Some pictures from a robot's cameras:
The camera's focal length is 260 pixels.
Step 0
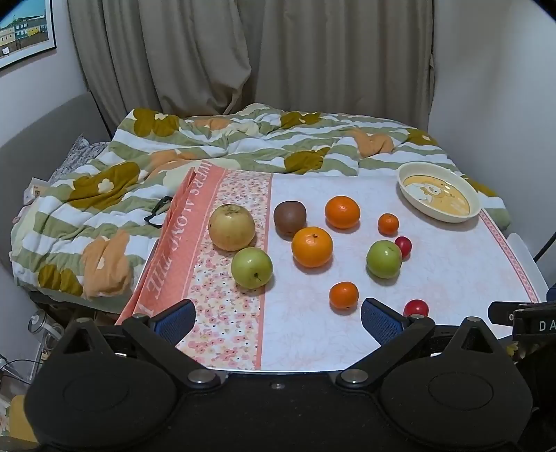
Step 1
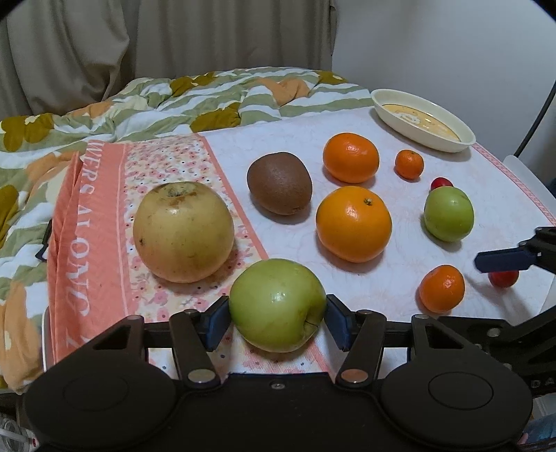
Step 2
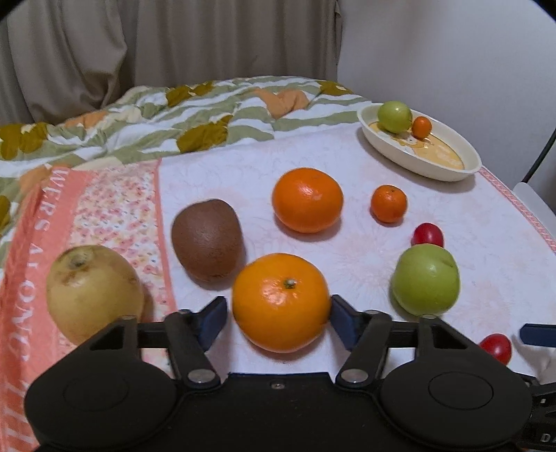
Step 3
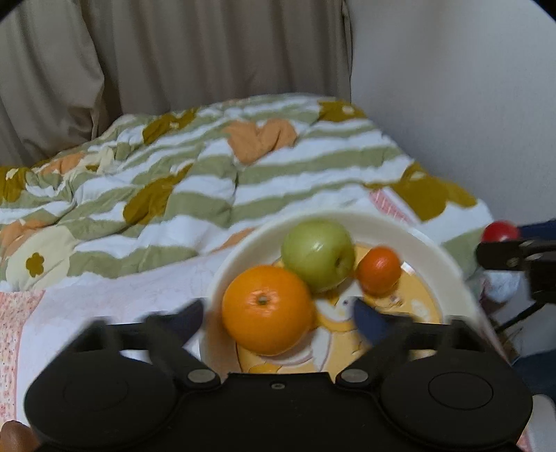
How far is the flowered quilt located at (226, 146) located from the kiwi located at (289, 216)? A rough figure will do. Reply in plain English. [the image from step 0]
Straight line: 78cm.
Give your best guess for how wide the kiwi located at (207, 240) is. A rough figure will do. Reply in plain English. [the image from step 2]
Probably around 5cm.
